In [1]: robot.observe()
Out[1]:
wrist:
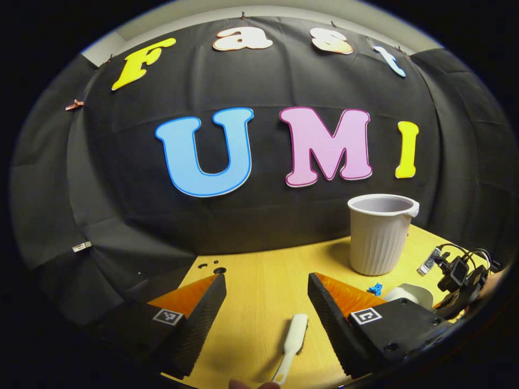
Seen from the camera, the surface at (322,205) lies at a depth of 0.594m.
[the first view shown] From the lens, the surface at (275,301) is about 0.407m away.
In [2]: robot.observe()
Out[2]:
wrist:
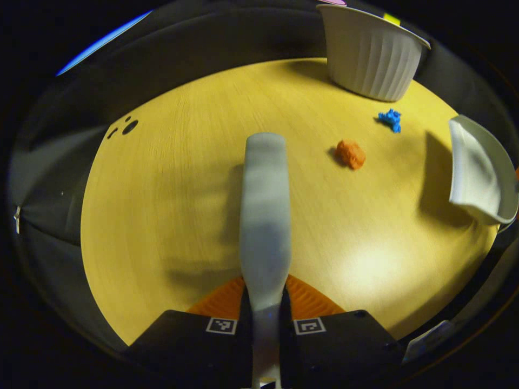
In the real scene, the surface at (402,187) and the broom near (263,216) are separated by 0.201m, point to point.
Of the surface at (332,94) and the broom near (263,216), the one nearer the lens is the broom near (263,216).
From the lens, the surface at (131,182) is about 0.234m away.
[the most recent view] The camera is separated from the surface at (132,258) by 0.179m.
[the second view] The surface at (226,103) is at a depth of 0.285m.
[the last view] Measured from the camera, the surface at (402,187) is 0.176m away.
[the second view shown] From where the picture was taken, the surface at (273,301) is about 0.095m away.
